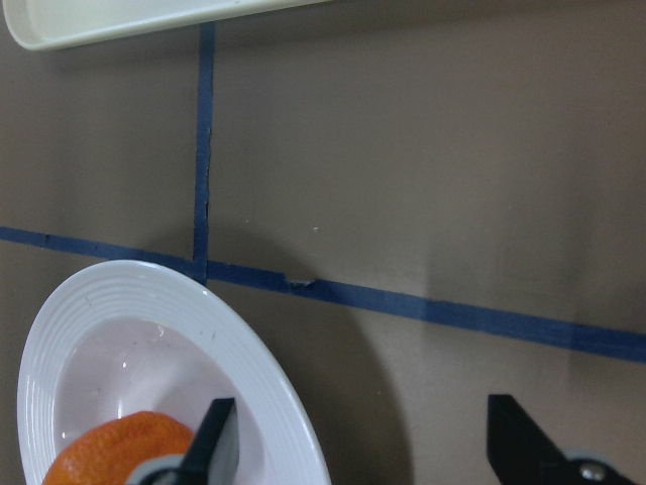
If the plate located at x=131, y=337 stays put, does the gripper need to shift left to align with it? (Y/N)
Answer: Y
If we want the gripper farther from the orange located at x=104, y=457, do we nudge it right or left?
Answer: right
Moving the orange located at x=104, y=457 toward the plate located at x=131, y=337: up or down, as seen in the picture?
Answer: up
